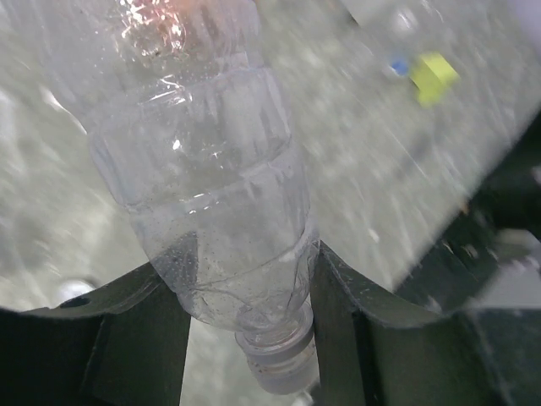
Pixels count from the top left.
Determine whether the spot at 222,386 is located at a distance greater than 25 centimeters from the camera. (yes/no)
yes
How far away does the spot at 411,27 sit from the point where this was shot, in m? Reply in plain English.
The spot at 411,27 is at a depth of 0.449 meters.
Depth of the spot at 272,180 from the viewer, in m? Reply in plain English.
The camera is separated from the spot at 272,180 by 0.087 meters.
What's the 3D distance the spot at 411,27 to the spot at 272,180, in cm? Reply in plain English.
A straight line from the spot at 411,27 to the spot at 272,180 would be 47.4 centimeters long.
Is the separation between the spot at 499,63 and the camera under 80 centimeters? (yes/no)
yes
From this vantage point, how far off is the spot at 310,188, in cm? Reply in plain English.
From where the picture was taken, the spot at 310,188 is about 39.9 centimeters away.
